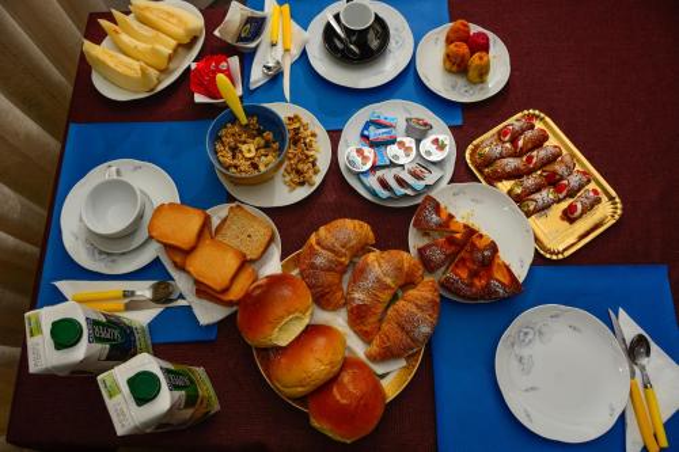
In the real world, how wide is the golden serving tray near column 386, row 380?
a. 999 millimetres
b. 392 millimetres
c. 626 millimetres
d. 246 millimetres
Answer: d
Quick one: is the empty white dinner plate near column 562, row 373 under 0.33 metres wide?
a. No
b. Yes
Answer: b
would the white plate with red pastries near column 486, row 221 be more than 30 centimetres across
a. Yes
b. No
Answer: b
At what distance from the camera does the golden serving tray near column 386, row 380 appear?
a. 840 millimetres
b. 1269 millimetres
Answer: a
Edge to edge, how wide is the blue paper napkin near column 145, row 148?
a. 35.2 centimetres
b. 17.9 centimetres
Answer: a
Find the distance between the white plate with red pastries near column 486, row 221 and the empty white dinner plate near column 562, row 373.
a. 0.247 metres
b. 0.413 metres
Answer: a
